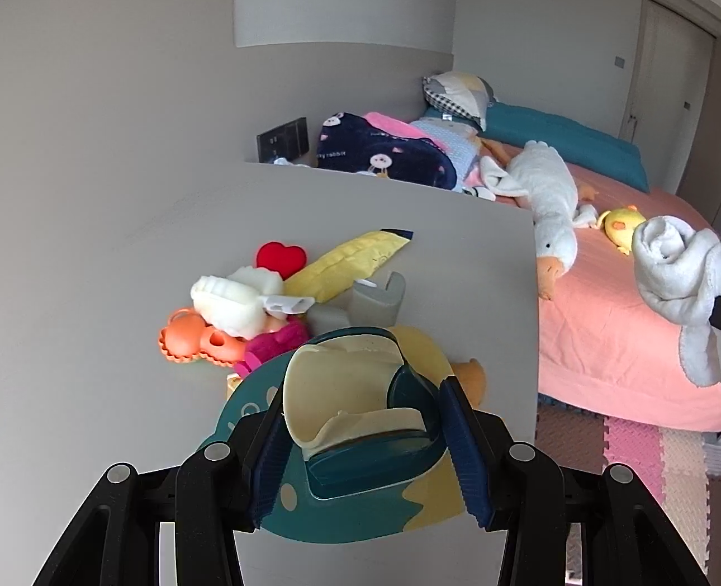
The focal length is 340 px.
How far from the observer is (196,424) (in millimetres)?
202

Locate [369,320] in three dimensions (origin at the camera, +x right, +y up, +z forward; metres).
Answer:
(0.006, -0.017, 0.222)

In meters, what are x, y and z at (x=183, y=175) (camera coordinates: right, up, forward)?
(-0.271, 0.182, 0.456)

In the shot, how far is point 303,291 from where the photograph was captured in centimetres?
27.5

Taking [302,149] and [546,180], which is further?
[546,180]

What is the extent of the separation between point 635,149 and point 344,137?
2067 mm

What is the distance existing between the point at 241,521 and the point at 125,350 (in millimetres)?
258

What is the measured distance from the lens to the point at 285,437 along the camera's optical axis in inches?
3.63

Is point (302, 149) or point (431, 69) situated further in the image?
point (431, 69)

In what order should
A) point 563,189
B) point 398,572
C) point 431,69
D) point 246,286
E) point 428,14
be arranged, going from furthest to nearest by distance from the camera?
point 431,69, point 428,14, point 563,189, point 246,286, point 398,572

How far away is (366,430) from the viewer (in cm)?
7.9

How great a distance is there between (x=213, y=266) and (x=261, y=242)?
6.1 centimetres

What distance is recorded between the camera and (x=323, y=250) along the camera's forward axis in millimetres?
355

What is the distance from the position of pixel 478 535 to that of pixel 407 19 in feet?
5.483

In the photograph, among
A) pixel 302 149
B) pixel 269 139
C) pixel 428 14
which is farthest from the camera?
pixel 428 14

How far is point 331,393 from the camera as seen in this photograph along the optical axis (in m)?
0.089

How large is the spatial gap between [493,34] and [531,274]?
2861 millimetres

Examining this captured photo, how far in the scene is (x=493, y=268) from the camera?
1.113ft

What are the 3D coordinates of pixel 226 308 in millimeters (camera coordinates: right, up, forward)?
(-86, -10, 210)

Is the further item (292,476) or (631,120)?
(631,120)

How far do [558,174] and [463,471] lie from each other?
1.212 m

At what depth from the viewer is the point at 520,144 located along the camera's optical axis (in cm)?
164.1

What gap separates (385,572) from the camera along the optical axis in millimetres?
137
